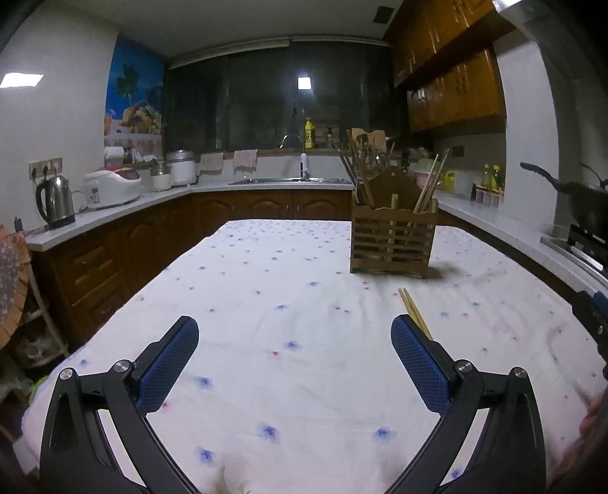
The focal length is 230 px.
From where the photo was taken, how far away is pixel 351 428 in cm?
13.8

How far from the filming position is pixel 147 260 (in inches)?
42.66

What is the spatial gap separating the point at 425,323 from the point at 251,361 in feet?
0.690

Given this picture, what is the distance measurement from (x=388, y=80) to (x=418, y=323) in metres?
2.333

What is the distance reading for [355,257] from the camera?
1.282 feet

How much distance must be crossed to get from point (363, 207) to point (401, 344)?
0.960ft

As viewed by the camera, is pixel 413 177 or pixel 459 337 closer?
pixel 459 337

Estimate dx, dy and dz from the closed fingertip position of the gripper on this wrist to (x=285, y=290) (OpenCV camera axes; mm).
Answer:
(-11, 25, 214)

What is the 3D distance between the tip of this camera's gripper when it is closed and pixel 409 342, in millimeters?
67

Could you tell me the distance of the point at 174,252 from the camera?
134.7 cm

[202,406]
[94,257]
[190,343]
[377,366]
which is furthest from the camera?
[94,257]

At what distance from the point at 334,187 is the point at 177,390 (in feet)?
4.463

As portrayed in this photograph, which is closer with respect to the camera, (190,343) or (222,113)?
(190,343)

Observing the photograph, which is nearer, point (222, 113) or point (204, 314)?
point (204, 314)

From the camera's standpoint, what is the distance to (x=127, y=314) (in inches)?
10.25

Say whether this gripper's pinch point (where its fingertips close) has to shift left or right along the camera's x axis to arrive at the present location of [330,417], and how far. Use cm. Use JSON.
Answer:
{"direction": "right", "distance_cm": 3.0}

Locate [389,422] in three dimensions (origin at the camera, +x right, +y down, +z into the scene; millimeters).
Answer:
(77, 138, 137)

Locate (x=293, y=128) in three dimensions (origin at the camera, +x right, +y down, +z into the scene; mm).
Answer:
(12, -1097, 1921)

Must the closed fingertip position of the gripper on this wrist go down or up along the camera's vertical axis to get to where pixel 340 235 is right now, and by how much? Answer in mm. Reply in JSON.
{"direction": "up", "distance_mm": 71}

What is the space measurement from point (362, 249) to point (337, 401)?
0.264 meters

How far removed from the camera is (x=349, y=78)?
171.5cm

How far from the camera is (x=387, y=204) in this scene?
1.311ft

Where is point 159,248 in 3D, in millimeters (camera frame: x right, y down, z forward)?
(-761, -7, 1185)

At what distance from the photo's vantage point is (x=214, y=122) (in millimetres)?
1972

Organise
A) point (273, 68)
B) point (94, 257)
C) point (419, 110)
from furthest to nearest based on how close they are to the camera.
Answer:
point (273, 68)
point (419, 110)
point (94, 257)

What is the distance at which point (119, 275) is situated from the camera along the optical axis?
86.7 centimetres

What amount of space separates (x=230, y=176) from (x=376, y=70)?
1.742 m
